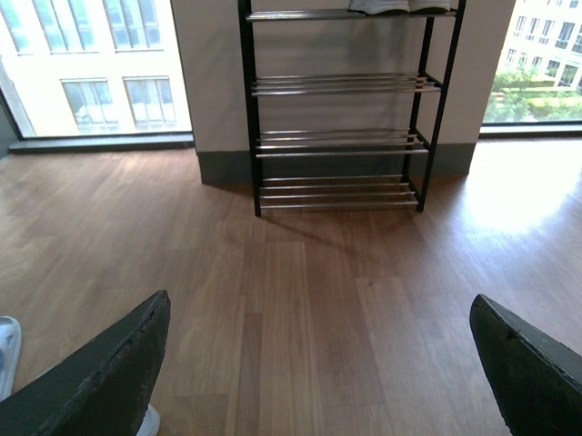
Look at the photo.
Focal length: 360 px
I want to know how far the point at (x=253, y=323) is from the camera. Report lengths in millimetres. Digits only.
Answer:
736
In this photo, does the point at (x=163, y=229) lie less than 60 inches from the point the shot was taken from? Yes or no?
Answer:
Yes
